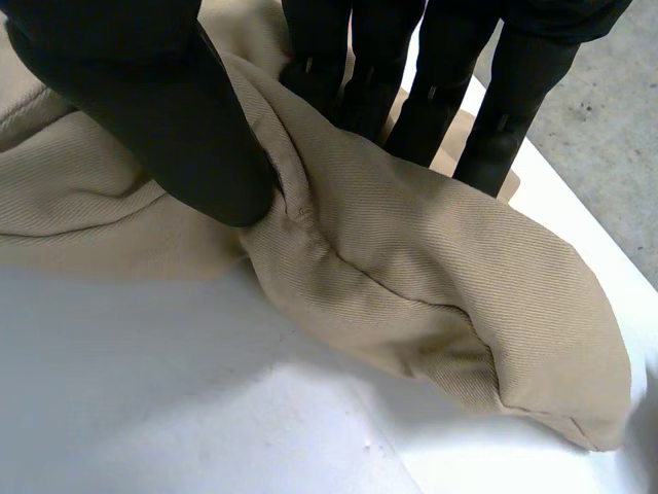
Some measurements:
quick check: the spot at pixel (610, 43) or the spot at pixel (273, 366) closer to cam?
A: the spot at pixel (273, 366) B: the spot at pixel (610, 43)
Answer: A
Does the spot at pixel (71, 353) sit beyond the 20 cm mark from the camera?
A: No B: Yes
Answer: A
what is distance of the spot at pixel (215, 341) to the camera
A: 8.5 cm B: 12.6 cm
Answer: B
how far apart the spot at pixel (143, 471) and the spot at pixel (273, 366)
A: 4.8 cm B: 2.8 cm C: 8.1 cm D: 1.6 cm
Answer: A
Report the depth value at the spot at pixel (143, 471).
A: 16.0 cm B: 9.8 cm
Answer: B
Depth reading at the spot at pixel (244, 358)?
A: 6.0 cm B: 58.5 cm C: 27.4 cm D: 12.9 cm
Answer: D
